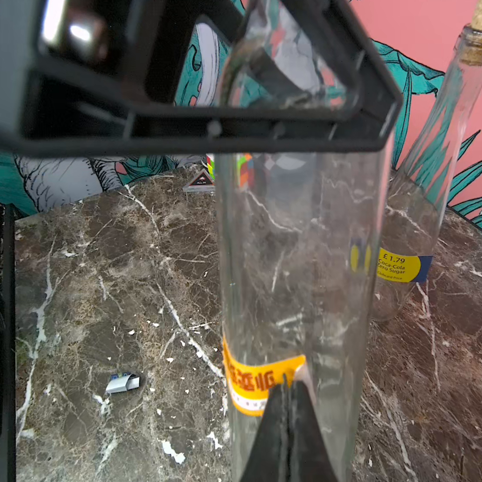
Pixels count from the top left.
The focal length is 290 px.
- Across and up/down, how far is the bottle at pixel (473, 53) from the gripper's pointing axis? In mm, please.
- Right: 129 mm; up: 99 mm.
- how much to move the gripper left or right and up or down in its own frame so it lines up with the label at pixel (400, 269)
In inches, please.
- Right: 4.9 in; down: 3.7 in.
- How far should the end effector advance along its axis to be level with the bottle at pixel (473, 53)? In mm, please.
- Roughly 171 mm.
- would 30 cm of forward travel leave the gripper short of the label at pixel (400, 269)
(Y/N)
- N.
